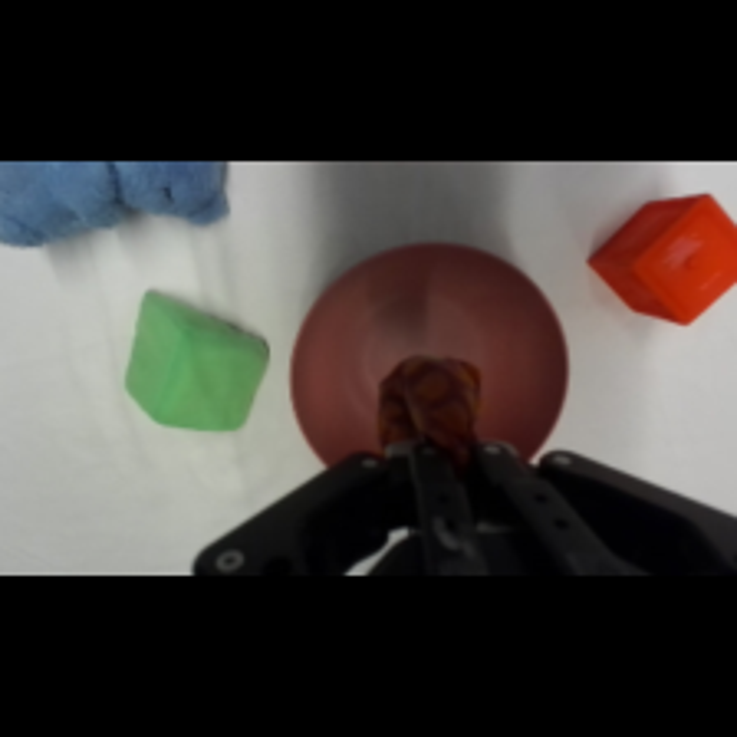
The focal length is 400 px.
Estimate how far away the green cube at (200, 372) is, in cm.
28.7
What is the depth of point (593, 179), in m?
0.274
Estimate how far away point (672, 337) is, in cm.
30.3
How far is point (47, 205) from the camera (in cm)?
23.8
